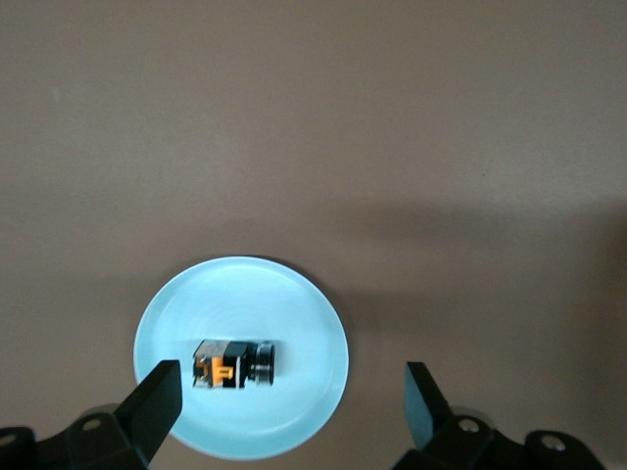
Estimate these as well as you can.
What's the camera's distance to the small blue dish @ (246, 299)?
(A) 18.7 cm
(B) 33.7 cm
B
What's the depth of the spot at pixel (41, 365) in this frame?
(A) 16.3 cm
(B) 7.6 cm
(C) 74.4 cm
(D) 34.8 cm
D
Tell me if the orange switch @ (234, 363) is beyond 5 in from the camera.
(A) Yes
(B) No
A
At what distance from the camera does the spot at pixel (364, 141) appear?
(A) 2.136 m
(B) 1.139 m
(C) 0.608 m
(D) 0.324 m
D
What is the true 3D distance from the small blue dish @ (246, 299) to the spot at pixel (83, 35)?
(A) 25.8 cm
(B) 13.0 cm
A
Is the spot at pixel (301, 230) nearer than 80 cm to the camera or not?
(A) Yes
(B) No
A
